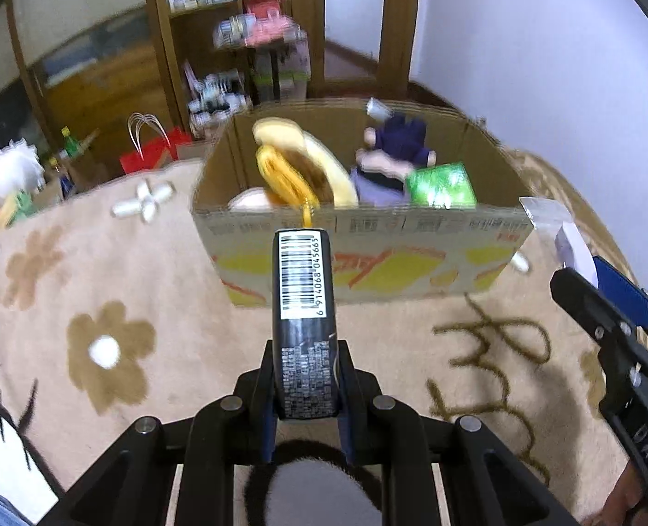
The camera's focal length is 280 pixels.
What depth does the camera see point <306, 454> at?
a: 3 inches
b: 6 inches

b

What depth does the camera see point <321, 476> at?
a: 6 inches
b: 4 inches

a

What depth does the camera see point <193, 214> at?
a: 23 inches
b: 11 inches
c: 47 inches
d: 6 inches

d

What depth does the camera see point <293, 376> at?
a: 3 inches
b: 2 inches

a

